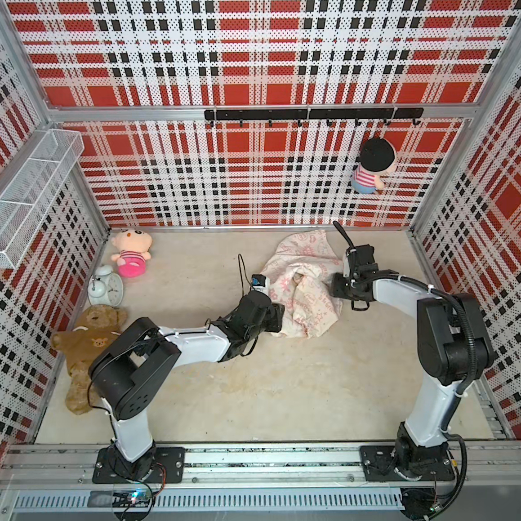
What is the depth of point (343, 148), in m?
1.034
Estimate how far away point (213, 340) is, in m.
0.631
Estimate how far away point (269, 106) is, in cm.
91.3
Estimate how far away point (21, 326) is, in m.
0.827
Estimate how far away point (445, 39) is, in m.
0.794
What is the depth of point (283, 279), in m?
0.914
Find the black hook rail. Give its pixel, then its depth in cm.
(328, 114), 89.0 cm
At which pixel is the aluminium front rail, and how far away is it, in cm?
(224, 483), 74.1 cm
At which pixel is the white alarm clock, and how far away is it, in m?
(106, 286), 0.945 m
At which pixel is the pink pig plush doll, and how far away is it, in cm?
(134, 245), 111.1 cm
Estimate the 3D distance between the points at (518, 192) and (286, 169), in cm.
62.6
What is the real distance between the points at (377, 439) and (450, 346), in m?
0.428
